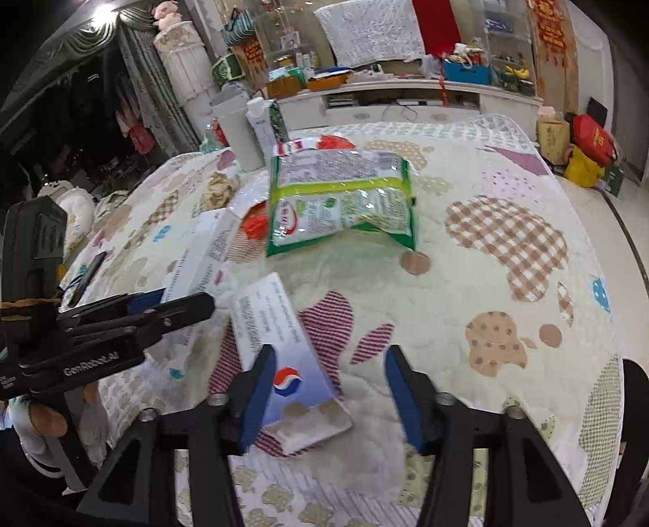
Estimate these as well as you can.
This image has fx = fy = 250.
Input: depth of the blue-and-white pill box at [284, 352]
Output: 0.15 m
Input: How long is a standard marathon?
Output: A marathon is about 42.2 km, or 26.2 miles.
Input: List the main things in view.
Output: A green-and-white plastic packet, a box with a round red, white and blue logo, a white carton, bottles, black grippers, a quilted table cover and a white cabinet in the background.
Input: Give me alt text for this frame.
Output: Black grippers reach over a patchwork-covered table holding small packages in a cluttered room.
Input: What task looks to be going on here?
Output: Handling packaged items on a table with grippers
